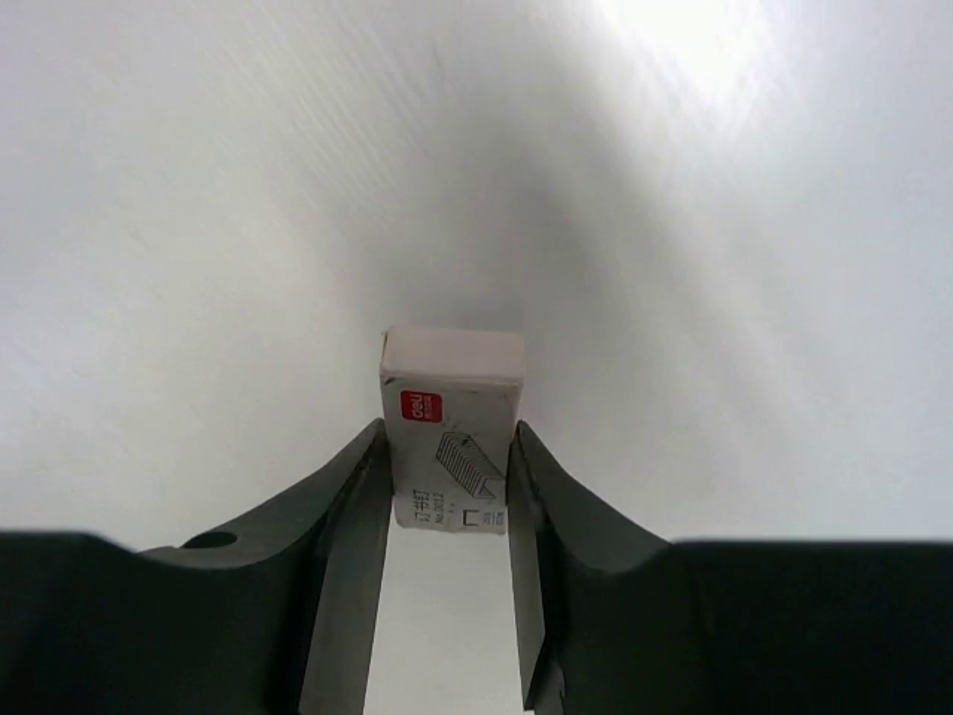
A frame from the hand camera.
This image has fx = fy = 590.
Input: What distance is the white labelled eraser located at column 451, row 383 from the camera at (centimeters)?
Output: Roughly 12.0 centimeters.
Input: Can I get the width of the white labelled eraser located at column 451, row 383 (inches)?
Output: Roughly 1.1 inches.
